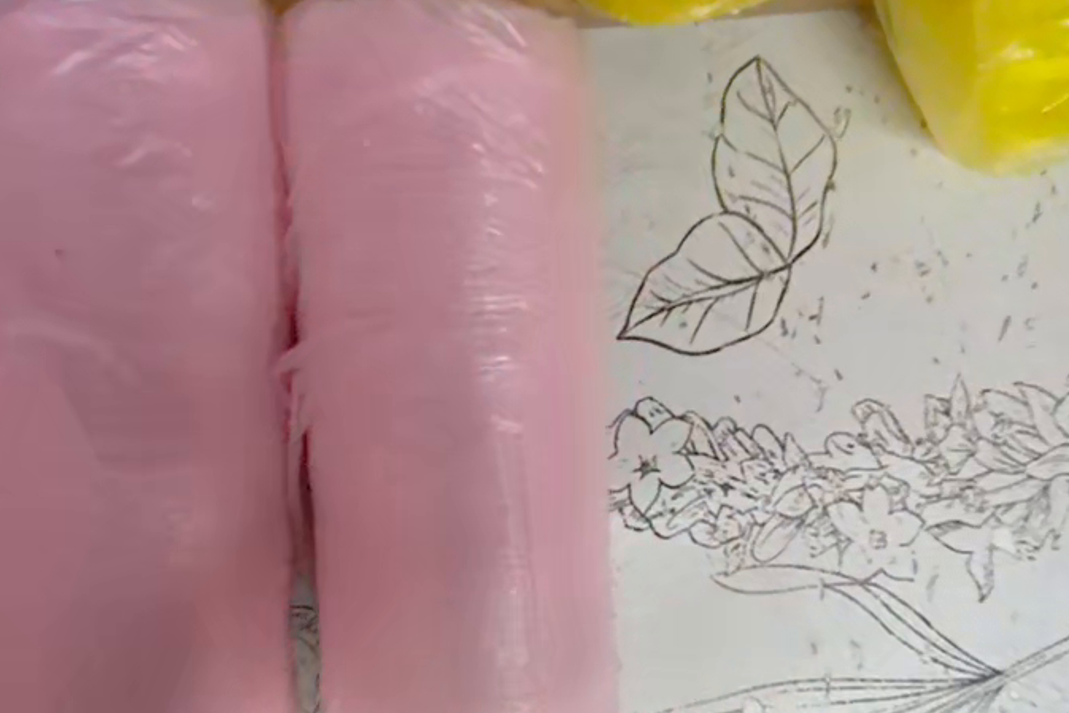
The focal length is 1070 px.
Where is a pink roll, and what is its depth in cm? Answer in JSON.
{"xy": [431, 89], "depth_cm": 17.0}
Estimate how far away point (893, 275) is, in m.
0.241
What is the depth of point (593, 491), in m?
0.188
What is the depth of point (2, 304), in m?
0.160
